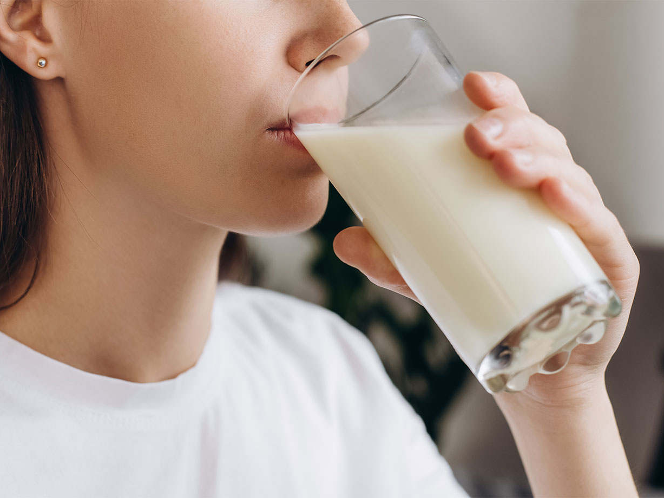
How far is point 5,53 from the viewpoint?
2.44 ft

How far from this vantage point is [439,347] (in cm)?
240

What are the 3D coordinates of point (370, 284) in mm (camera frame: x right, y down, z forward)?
(145, 134, 2240)

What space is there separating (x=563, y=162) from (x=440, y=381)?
67.2 inches

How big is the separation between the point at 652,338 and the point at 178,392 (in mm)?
2014

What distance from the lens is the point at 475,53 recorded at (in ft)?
8.30

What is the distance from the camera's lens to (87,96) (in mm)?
747

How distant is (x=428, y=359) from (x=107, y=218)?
159 centimetres

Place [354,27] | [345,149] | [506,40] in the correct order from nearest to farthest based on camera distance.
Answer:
1. [345,149]
2. [354,27]
3. [506,40]

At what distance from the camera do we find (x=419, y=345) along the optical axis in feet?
7.19

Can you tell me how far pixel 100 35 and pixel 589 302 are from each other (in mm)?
616

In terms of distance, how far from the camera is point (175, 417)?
0.92 m

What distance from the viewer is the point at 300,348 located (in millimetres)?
1208

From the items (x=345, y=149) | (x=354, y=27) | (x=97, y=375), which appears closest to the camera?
(x=345, y=149)

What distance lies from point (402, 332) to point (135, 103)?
164 centimetres

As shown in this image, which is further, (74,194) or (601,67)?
(601,67)

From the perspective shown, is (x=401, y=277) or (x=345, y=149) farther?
(x=401, y=277)

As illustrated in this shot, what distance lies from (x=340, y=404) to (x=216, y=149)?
629 millimetres

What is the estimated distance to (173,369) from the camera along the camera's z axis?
0.97 m

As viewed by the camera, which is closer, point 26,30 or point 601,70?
point 26,30

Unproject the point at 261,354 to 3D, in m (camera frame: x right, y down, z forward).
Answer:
(-0.14, 0.20, 1.15)

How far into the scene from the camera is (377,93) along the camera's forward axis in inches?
23.8

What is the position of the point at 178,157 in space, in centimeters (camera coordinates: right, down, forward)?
(-19, -11, 73)
